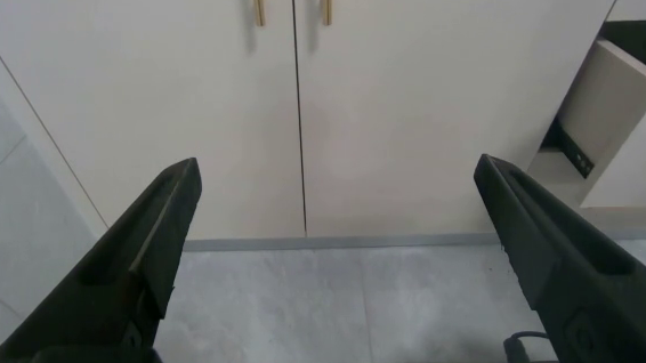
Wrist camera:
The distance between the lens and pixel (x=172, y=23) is 0.45 metres.
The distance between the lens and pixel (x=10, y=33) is 0.44 metres.
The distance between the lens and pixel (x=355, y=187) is 0.66 metres.
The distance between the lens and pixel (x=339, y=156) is 0.61 metres.
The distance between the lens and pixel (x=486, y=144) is 0.61 metres.
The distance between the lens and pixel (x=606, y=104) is 0.53 metres.
